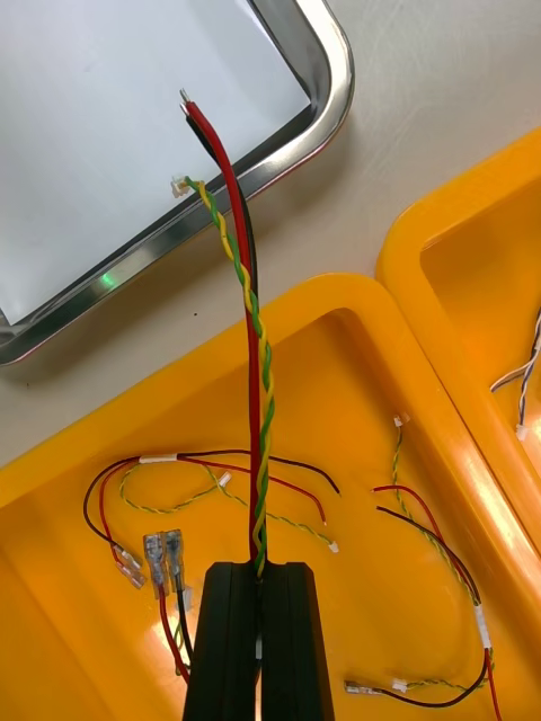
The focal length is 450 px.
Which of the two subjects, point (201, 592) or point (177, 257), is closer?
point (177, 257)

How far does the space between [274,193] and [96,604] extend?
0.917 ft

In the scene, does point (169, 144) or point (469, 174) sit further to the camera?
point (169, 144)

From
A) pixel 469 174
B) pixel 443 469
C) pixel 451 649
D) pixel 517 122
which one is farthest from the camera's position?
pixel 451 649

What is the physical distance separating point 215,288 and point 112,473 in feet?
0.42

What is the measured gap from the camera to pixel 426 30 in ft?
0.72

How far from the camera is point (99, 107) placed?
0.790 feet

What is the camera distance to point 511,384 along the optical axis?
239mm

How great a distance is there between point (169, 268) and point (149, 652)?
0.815 feet

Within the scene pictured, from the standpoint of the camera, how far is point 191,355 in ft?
0.62

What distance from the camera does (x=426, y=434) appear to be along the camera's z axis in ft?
0.61

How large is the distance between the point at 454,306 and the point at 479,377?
0.223 ft

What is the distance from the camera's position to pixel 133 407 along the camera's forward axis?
0.20 m

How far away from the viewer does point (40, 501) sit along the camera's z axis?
0.28 meters

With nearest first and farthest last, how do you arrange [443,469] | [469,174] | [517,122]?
[469,174]
[443,469]
[517,122]

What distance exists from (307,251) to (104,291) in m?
0.11

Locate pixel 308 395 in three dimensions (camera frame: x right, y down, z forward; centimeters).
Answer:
(2.7, 2.0, 25.2)

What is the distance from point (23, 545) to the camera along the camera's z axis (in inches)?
11.31

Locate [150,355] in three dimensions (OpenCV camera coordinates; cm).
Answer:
(-6.5, -0.3, 26.3)

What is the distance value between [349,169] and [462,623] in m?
0.27

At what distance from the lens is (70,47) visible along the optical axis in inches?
9.37

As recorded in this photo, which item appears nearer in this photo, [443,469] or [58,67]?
[443,469]

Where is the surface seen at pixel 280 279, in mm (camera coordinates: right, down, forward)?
(11, -45, 248)
